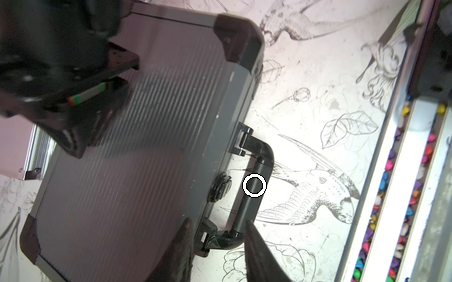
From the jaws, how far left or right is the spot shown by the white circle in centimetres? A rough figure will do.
Right 5 centimetres
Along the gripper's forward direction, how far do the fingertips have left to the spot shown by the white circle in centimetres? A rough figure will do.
9 centimetres
